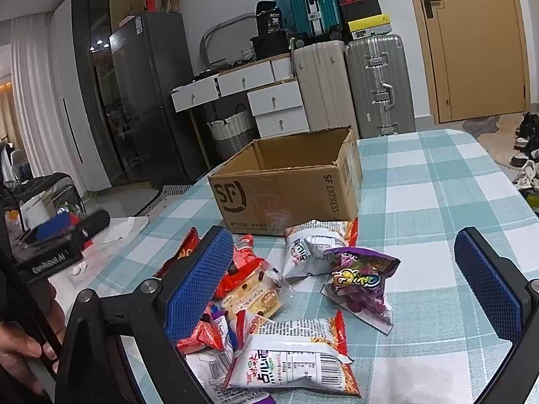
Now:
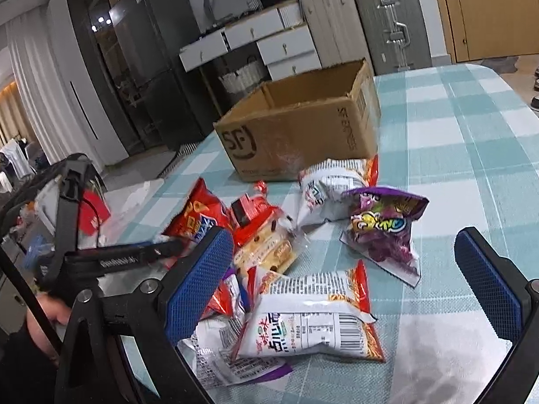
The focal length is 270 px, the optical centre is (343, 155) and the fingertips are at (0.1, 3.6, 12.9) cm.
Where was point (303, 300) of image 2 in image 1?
[288, 340]
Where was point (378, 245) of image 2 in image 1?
[355, 298]
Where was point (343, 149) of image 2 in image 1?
[327, 211]
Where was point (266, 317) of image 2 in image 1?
[255, 353]
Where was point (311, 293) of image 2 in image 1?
[296, 335]
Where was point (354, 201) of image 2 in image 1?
[335, 258]
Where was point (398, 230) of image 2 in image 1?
[373, 285]
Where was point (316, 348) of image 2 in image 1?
[299, 382]
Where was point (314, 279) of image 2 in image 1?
[298, 323]
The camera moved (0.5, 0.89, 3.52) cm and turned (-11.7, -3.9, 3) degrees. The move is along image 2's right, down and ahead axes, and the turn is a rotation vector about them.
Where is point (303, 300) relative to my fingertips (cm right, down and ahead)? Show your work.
Match in image 1: (288, 340)
Lens distortion: too large to triangulate
Depth ≈ 17.5 cm
Right of the camera ≈ -3.0 cm
Down from the camera ≈ 10.6 cm
From the fingertips = (right, down, depth) - fingertips = (-3.0, 10.6, 17.5) - (0.1, 3.6, 12.9) = (-3.1, 7.0, 4.6) cm
Between the fingers? no
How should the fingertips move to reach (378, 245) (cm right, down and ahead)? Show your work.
Match in image 1: (355, 298)
Lens distortion: too large to triangulate
Depth ≈ 23.5 cm
Right of the camera ≈ 3.1 cm
Down from the camera ≈ 8.3 cm
From the fingertips = (right, down, depth) - fingertips = (3.1, 8.3, 23.5) - (0.1, 3.6, 12.9) = (3.0, 4.7, 10.6) cm
Between the fingers? no
